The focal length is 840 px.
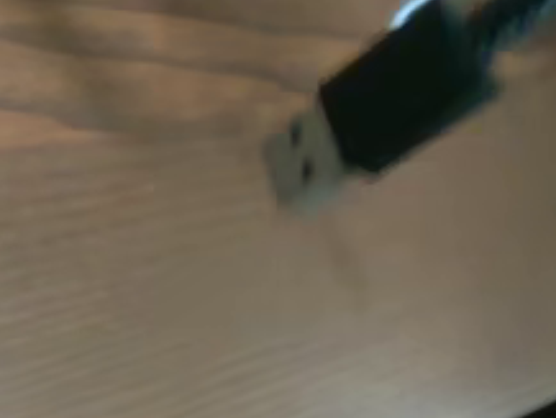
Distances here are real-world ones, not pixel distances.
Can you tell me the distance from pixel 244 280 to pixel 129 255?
0.163 ft

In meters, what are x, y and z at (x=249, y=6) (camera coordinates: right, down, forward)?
(-0.010, -0.064, 0.276)

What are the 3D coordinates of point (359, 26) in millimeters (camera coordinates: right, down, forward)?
(28, -64, 314)

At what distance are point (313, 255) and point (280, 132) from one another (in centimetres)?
4.8

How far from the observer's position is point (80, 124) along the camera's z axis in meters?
0.23

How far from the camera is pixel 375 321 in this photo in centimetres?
33.7

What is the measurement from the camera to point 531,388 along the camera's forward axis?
1.410 feet

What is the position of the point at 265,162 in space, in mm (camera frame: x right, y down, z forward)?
(-5, -15, 286)

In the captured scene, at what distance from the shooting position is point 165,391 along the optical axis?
264mm

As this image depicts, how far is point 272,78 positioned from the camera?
28.6cm

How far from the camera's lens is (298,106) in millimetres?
295

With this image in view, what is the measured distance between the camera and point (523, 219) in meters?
0.41

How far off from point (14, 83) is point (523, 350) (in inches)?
11.59

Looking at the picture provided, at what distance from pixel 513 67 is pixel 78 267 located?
230 mm

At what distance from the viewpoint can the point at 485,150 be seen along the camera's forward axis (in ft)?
1.24

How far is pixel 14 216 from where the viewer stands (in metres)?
0.22
